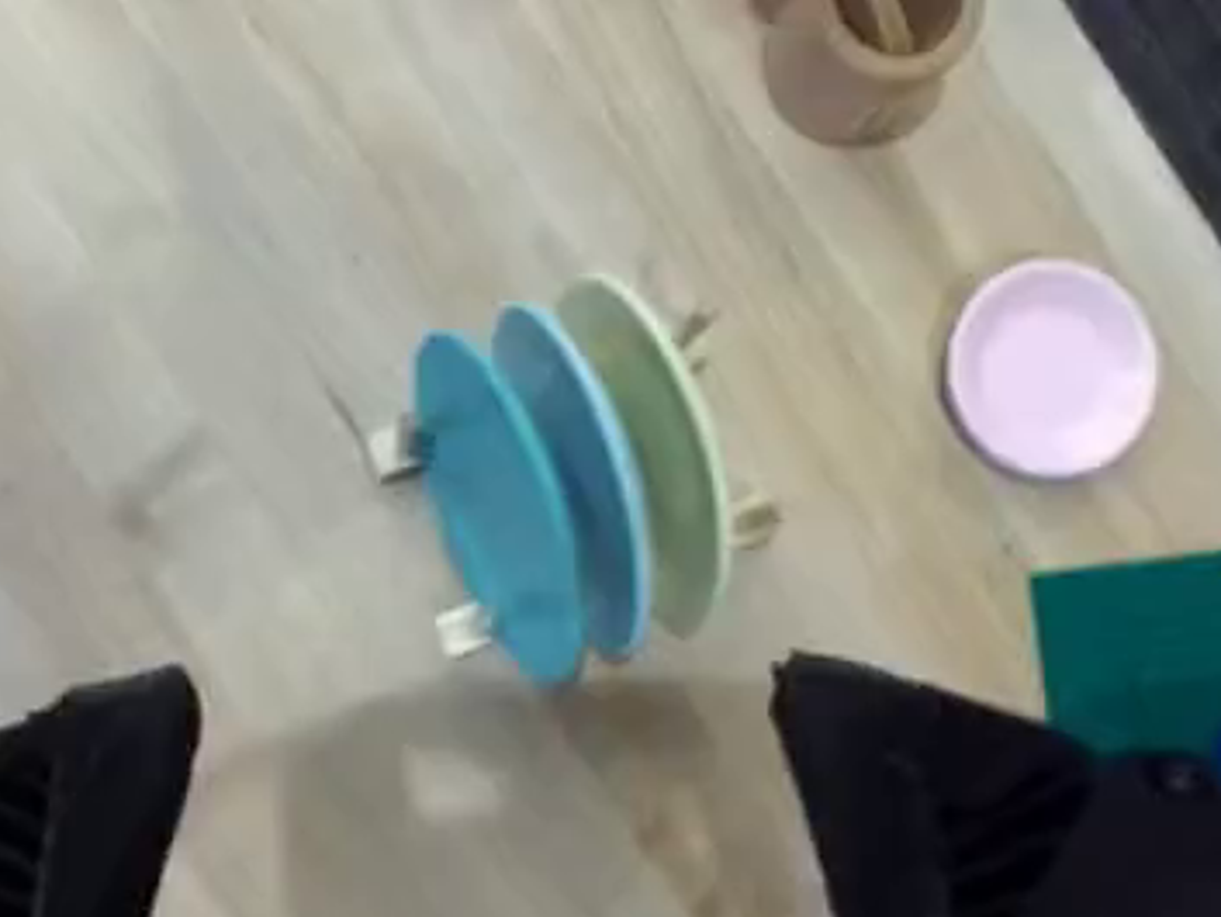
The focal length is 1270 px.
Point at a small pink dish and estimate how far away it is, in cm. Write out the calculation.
Location: (1049, 365)
Endpoints: (1051, 257), (1051, 479)
Apparent size = 479 − 257 = 222 px
Physical size ≈ 8.1 cm
Distance = focal length × physical size ÷ apparent size = 1270 × 8.1 ÷ 222 = 46.3 cm
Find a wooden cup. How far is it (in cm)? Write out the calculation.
Location: (866, 60)
Endpoints: (762, 72), (949, 72)
Apparent size = 949 − 762 = 187 px
Physical size ≈ 6.7 cm
Distance = focal length × physical size ÷ apparent size = 1270 × 6.7 ÷ 187 = 45.5 cm
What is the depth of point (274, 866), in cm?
45.2
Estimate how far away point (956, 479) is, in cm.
47.3
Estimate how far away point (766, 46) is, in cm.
46.6
